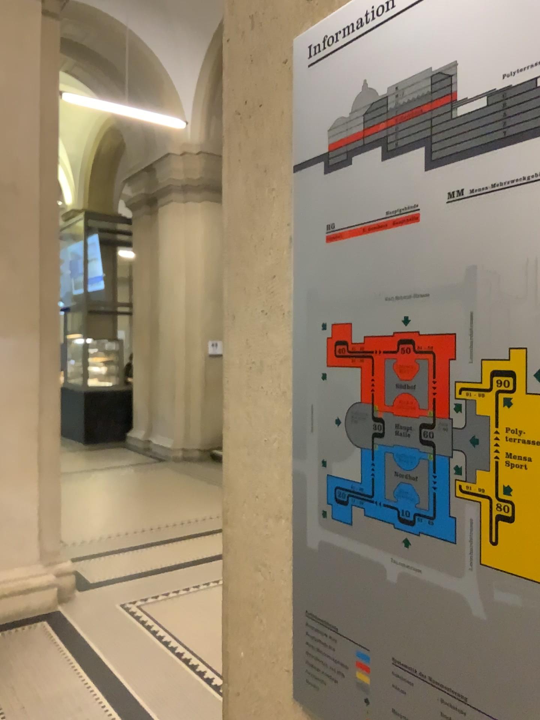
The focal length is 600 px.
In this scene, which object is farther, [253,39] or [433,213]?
[253,39]

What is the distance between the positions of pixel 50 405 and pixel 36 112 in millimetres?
1915

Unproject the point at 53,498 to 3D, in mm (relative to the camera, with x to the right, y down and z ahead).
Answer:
(-1452, 982, 4078)

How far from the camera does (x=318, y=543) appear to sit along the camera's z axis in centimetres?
79

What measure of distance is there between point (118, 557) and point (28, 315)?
203 cm

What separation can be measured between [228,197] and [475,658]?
73 cm

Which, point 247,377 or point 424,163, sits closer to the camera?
point 424,163

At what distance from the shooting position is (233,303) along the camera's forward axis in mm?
971

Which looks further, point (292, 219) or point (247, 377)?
point (247, 377)

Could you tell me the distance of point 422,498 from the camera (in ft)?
2.12

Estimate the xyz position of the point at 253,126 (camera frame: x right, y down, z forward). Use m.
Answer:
(-0.02, -0.34, 0.92)

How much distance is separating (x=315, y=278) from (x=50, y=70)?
13.2 ft

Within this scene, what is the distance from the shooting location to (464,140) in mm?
601

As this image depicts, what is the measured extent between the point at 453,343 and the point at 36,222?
377cm

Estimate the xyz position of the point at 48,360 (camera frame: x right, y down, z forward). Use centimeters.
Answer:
(-146, 5, 398)

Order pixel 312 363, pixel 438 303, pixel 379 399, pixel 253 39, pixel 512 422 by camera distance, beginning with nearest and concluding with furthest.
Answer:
pixel 512 422
pixel 438 303
pixel 379 399
pixel 312 363
pixel 253 39

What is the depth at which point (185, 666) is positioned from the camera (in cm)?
316

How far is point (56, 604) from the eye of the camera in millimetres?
3875

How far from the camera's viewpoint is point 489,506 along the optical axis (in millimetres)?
573

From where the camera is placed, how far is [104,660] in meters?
3.20

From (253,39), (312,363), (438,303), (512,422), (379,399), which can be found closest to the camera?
(512,422)

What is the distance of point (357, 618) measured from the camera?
0.72m

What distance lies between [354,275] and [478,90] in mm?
238
